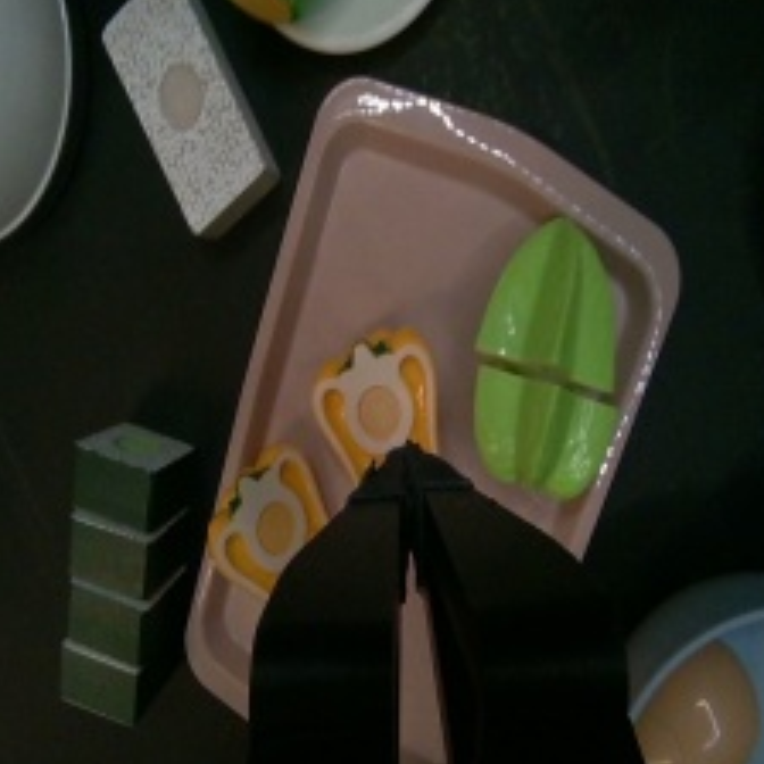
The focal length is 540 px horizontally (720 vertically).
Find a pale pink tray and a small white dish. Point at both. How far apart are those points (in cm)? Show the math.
Pale pink tray: pixel (410, 209), depth ≈ 22.5 cm
Small white dish: pixel (339, 15), depth ≈ 21.4 cm
Gap in the image plane ≈ 6.3 cm
Depth gap = 22.5 − 21.4 = 1.1 cm
Distance = √(gap in the image plane² + depth gap²) = √(6.3² + 1.1²) = 6.4 cm
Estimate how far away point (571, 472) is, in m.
0.191
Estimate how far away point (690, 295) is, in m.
0.212
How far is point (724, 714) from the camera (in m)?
0.200
